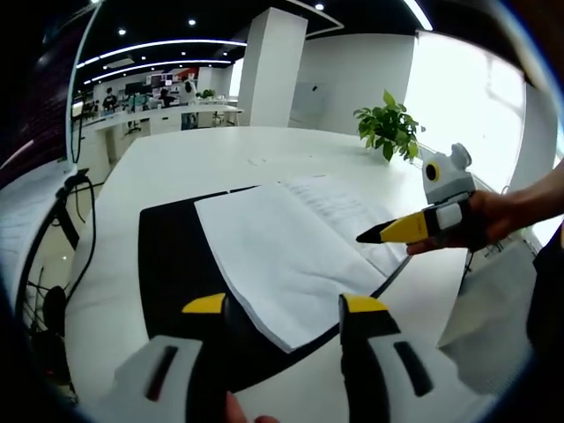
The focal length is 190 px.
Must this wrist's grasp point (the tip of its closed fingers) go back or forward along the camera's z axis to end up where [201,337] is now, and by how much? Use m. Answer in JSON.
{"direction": "back", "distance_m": 0.053}

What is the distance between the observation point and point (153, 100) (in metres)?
2.678

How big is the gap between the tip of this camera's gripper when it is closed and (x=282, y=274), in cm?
10.9

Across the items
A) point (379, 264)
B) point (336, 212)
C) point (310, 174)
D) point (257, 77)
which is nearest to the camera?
point (379, 264)

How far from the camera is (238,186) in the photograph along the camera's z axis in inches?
15.60

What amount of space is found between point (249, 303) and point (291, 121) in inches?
155.04

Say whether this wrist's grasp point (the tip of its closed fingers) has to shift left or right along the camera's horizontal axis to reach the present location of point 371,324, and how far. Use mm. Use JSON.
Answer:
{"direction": "right", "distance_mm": 35}

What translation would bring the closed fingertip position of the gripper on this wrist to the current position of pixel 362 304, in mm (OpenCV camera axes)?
(38, -9, -32)

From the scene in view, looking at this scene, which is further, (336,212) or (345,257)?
(336,212)

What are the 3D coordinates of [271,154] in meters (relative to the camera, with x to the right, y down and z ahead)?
(-0.042, -0.193, 0.608)

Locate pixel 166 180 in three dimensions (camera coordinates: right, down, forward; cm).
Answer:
(-28.3, -7.6, 37.6)

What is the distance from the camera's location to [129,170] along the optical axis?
0.395 meters

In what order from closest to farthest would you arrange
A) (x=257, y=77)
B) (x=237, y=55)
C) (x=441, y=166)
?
1. (x=441, y=166)
2. (x=257, y=77)
3. (x=237, y=55)

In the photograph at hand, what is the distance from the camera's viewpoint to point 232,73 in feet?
17.884

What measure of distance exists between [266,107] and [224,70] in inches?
212.38

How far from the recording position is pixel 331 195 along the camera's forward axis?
0.409 metres

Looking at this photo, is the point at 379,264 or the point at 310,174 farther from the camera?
the point at 310,174

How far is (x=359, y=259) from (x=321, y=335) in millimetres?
131

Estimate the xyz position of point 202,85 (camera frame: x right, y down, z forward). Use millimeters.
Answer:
(-3196, -4932, 5471)

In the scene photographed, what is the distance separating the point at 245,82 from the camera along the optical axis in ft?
7.923

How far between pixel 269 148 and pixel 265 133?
0.938 ft

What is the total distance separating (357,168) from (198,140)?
0.645m

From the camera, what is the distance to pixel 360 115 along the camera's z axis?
87.4cm

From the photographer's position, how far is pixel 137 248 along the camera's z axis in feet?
0.681

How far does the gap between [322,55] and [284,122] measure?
1628mm

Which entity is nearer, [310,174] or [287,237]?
[287,237]

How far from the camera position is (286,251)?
10.02 inches
